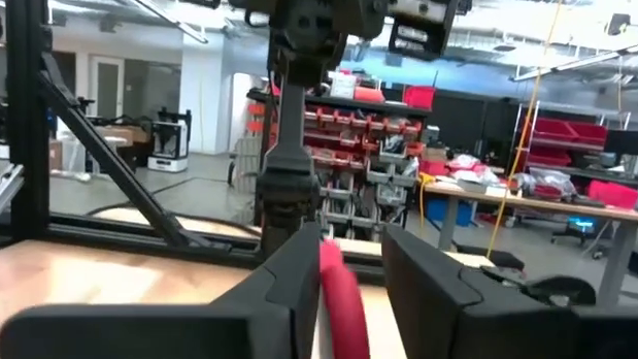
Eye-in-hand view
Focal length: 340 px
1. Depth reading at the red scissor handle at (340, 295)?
0.3 ft.
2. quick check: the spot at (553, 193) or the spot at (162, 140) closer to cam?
The spot at (553, 193).
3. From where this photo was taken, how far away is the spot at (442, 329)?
0.2 ft.
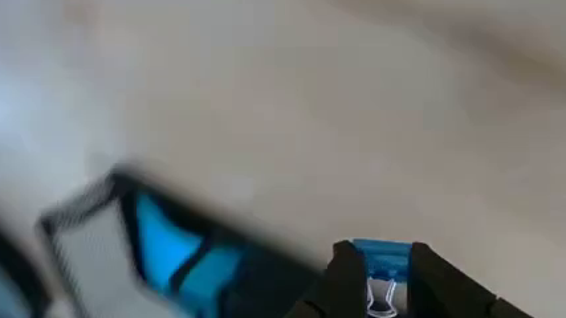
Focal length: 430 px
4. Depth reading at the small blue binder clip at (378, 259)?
0.3 ft.
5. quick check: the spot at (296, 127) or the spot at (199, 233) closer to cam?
The spot at (296, 127).
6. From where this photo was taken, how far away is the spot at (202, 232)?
0.8 ft.
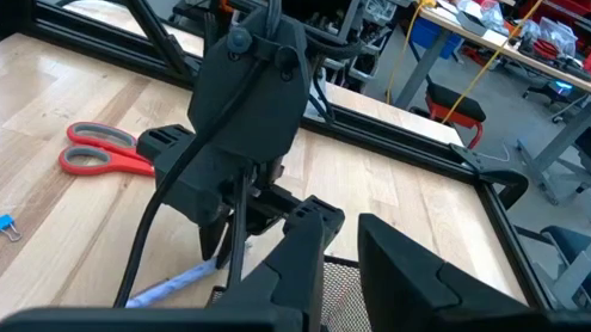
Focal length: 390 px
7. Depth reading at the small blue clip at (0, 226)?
1.0 ft.
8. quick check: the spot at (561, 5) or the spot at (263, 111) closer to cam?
The spot at (263, 111).
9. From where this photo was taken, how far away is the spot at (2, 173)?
1.2 ft.
